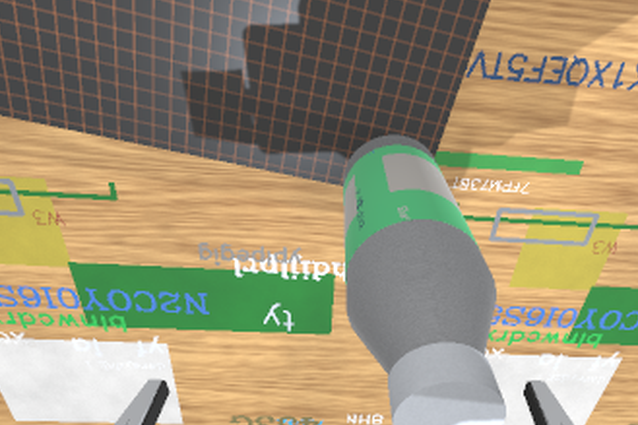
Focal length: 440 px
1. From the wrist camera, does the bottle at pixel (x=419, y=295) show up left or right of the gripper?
Going by the photo, right.
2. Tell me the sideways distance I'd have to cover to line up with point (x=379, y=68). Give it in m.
From here, 0.012 metres right.
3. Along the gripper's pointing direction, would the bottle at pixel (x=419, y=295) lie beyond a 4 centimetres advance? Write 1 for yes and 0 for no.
0
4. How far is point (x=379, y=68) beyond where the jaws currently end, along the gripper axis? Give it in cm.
Still 14.4 centimetres.
